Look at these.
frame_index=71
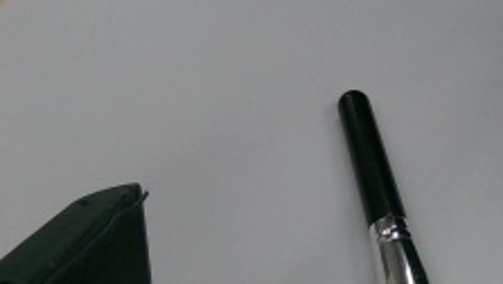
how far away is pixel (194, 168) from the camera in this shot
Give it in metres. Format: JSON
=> {"value_m": 0.238}
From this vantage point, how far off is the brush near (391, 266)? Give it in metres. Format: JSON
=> {"value_m": 0.174}
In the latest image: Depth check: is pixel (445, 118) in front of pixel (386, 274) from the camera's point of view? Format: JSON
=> {"value": false}
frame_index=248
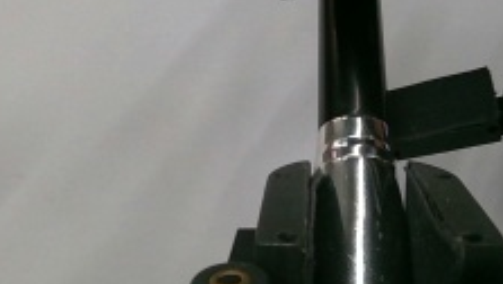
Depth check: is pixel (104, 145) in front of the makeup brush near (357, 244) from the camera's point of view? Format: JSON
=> {"value": false}
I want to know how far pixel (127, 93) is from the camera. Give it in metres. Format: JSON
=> {"value_m": 0.233}
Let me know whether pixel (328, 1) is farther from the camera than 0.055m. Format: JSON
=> {"value": true}
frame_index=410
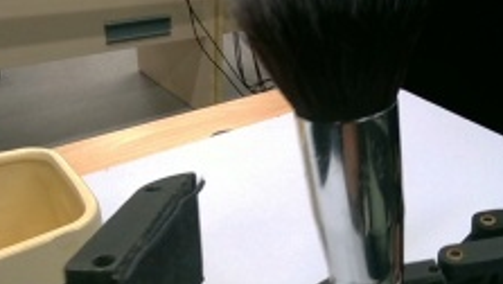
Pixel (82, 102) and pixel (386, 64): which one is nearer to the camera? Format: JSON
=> {"value": "pixel (386, 64)"}
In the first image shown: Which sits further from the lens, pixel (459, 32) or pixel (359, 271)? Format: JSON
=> {"value": "pixel (459, 32)"}
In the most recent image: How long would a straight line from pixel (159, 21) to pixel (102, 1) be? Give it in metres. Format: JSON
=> {"value_m": 0.189}
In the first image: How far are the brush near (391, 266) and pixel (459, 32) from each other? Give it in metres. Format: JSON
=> {"value_m": 0.168}
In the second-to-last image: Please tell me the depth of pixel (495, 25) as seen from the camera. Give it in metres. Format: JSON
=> {"value_m": 0.237}
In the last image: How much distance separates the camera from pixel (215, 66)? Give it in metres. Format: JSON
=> {"value_m": 1.813}
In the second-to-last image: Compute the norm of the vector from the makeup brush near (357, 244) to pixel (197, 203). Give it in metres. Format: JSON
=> {"value_m": 0.130}
